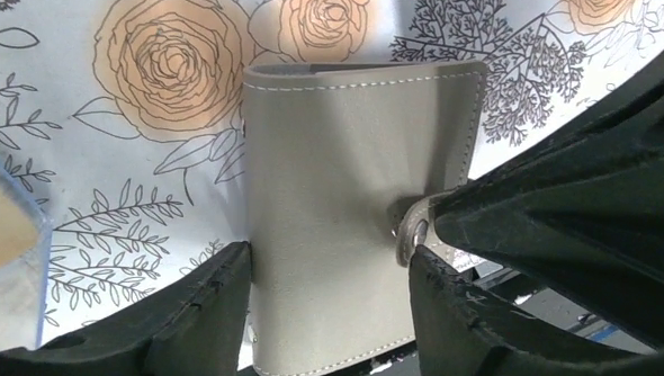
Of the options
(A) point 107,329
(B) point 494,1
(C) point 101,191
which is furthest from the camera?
(B) point 494,1

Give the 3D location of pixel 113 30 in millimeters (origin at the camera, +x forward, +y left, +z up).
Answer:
(115, 52, 37)

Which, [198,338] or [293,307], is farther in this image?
[293,307]

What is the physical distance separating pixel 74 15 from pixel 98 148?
3.3 cm

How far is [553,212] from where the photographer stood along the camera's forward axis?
124 millimetres

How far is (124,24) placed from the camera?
0.116m

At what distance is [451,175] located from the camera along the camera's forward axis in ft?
0.517

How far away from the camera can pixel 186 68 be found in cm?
12.6

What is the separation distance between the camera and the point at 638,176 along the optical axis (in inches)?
4.09

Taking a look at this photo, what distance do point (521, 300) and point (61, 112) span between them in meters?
0.208

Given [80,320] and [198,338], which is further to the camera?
[80,320]

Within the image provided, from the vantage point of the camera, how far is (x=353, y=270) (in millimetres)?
156

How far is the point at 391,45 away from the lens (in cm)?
14.6

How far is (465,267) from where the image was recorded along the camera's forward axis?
20.7 centimetres

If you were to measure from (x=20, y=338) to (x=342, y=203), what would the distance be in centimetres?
10.2

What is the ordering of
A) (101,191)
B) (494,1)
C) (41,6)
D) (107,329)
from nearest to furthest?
(107,329) < (41,6) < (101,191) < (494,1)

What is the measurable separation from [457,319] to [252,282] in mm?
81

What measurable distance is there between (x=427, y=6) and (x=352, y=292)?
0.093 metres

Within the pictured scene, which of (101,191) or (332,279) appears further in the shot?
(332,279)

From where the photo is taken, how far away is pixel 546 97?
0.180 meters

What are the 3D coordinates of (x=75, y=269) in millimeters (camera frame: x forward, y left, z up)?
(138, 73, -23)

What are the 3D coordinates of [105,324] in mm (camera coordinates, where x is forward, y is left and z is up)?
(84, 40, -24)

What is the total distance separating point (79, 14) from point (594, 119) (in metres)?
0.124
